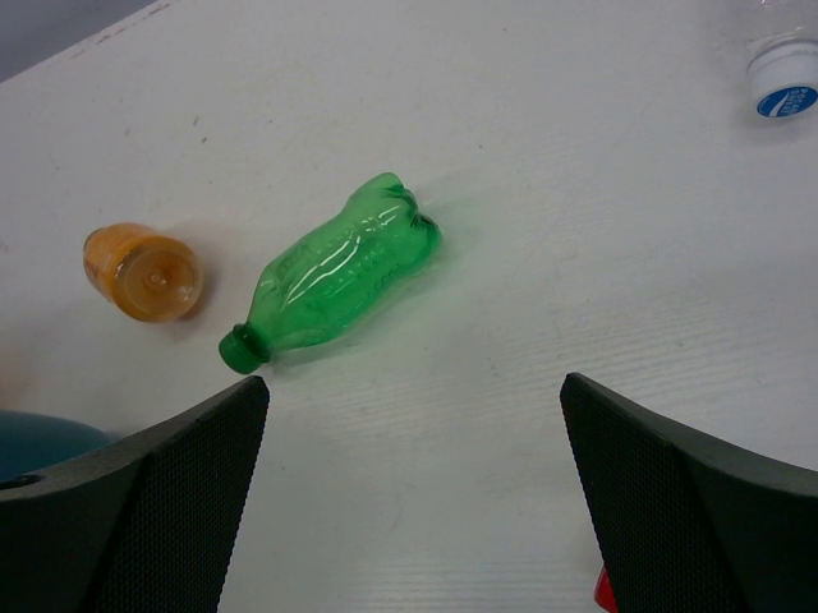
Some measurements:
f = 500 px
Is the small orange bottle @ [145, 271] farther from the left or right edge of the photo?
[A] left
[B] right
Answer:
[B] right
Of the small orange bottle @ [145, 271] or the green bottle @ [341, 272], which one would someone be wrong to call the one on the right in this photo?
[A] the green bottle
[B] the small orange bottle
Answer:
[B] the small orange bottle
